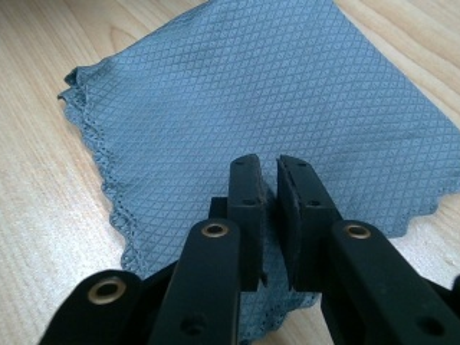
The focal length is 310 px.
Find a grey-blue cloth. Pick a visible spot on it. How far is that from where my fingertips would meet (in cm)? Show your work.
Where the fingertips would meet: pixel (267, 190), depth ~ 11.2 cm
Grey-blue cloth: pixel (259, 78), depth ~ 11.8 cm
Ahead = object depth - fingertip depth = 11.8 - 11.2 = 0.6 cm
Right of the fingertips ~ -0.2 cm
Down from the fingertips ~ -4.2 cm
Total distance = sqrt(ahead**2 + right**2 + down**2) = sqrt(0.6**2 + (-0.2)**2 + (-4.2)**2) = 4.2 cm
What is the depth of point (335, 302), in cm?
6.6
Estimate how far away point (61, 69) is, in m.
0.141
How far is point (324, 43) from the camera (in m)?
0.118
